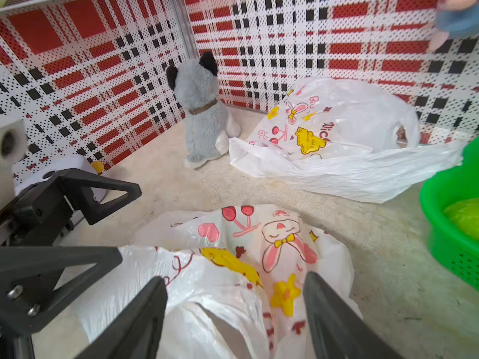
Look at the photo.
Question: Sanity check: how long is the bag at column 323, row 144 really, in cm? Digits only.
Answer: 39.6

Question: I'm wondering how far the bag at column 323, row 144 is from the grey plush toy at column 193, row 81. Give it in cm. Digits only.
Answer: 31.8

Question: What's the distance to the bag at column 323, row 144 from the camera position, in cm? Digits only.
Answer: 42.4

